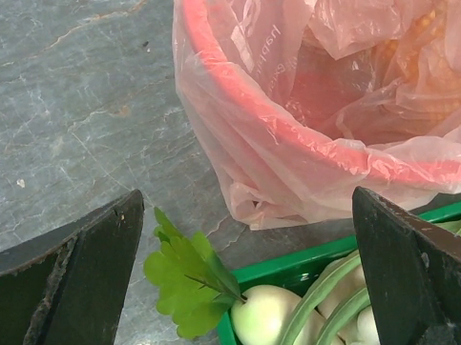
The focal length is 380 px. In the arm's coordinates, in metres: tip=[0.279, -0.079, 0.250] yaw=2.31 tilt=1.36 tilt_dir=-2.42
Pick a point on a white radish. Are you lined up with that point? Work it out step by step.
White radish: at (260, 319)
Spot straight below the gripper: (229, 272)
Error right in the picture ≈ 0.024 m
Error up in the picture ≈ -0.033 m
Picture right, in the arm's axes = (cos(yaw), sin(yaw)) = (cos(2.31), sin(2.31)) = (-0.674, 0.739)
Picture up, in the arm's axes = (-sin(yaw), cos(yaw)) = (-0.739, -0.674)
Move = error right × picture right + error up × picture up = 0.024 × (-0.674, 0.739) + (-0.033) × (-0.739, -0.674) = (0.008, 0.040) m
Target = tip + move = (0.279, -0.079) + (0.008, 0.040) = (0.287, -0.039) m
Distance to move = √(0.008² + 0.040²) = 0.041 m
Lined up (within 0.02 m)? 0.041 ≥ 0.02, so no
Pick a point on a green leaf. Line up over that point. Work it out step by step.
Green leaf: at (199, 289)
Spot straight below the gripper: (229, 272)
Error right in the picture ≈ -0.022 m
Error up in the picture ≈ -0.015 m
Picture right, in the arm's axes = (cos(yaw), sin(yaw)) = (cos(2.31), sin(2.31)) = (-0.674, 0.739)
Picture up, in the arm's axes = (-sin(yaw), cos(yaw)) = (-0.739, -0.674)
Move = error right × picture right + error up × picture up = -0.022 × (-0.674, 0.739) + (-0.015) × (-0.739, -0.674) = (0.026, -0.006) m
Target = tip + move = (0.279, -0.079) + (0.026, -0.006) = (0.305, -0.085) m
Distance to move = √(0.026² + (-0.006)²) = 0.027 m
Already lined up (within 0.02 m)? 0.027 ≥ 0.02, so no
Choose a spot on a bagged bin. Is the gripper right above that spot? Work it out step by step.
Bagged bin: at (343, 67)
Spot straight below the gripper: (229, 272)
Error right in the picture ≈ 0.103 m
Error up in the picture ≈ 0.185 m
Picture right, in the arm's axes = (cos(yaw), sin(yaw)) = (cos(2.31), sin(2.31)) = (-0.674, 0.739)
Picture up, in the arm's axes = (-sin(yaw), cos(yaw)) = (-0.739, -0.674)
Move = error right × picture right + error up × picture up = 0.103 × (-0.674, 0.739) + 0.185 × (-0.739, -0.674) = (-0.206, -0.049) m
Target = tip + move = (0.279, -0.079) + (-0.206, -0.049) = (0.073, -0.128) m
Distance to move = √((-0.206)² + (-0.049)²) = 0.212 m
Lined up (within 0.02 m)? 0.212 ≥ 0.02, so no
